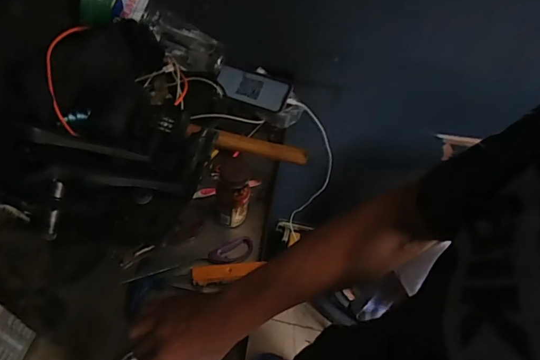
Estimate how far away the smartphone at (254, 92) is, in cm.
79.2
